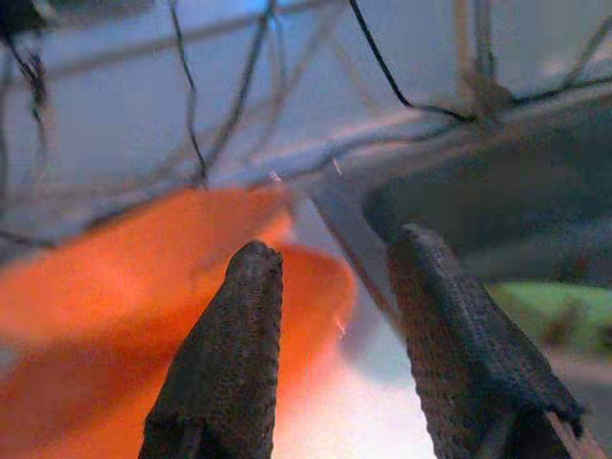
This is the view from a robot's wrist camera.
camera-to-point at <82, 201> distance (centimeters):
48.7
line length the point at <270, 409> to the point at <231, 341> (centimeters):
1.7
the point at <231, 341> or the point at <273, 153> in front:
point at <231, 341>
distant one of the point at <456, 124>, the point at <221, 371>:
point at <456, 124>
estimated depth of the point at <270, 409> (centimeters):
7.2
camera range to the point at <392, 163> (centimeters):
45.8
